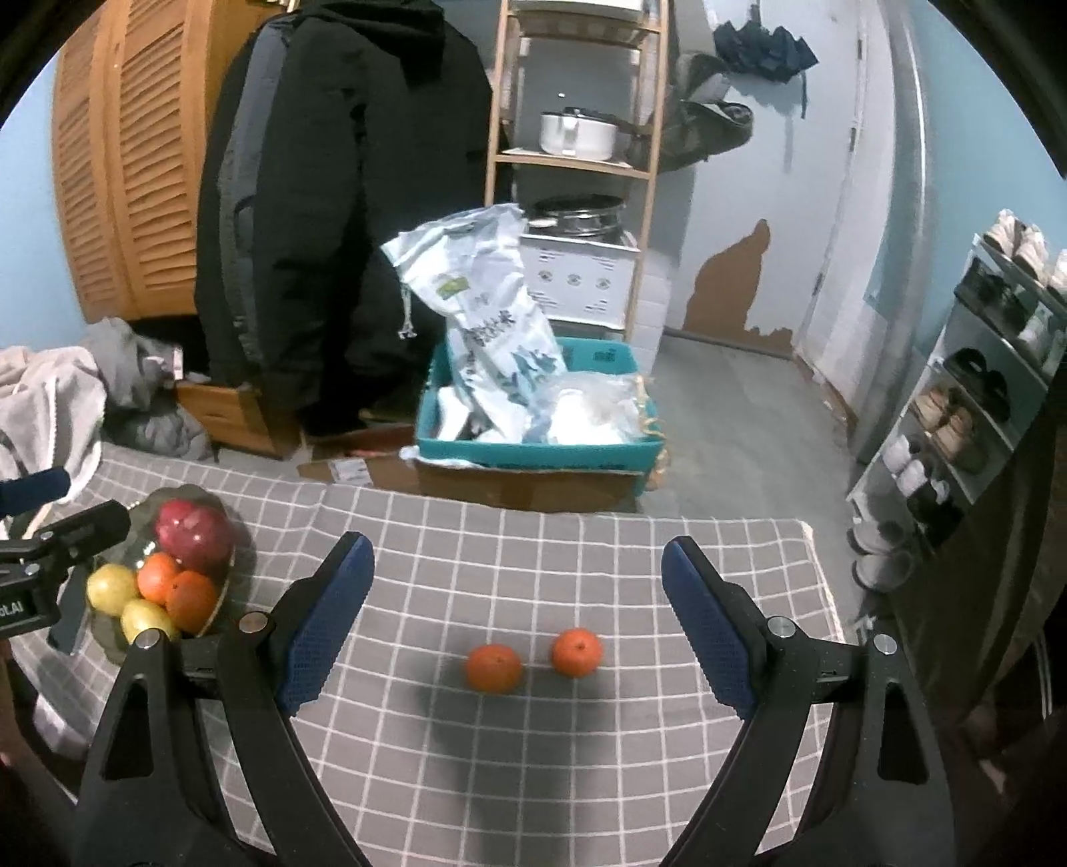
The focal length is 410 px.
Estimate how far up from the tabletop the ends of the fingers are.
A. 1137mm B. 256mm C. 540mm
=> B
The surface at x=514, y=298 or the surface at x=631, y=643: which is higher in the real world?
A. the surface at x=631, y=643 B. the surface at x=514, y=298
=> B
